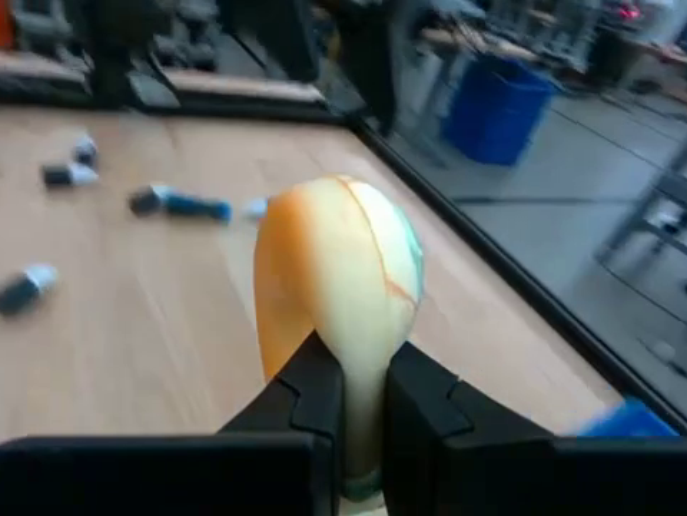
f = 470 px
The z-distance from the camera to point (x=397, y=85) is 25.9 centimetres.
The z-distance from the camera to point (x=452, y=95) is 333.3 centimetres.
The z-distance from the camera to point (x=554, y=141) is 422.3 centimetres.
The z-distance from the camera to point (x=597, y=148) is 443.1 centimetres.
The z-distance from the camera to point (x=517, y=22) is 538.9 centimetres.
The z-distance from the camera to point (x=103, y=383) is 28.2 centimetres.
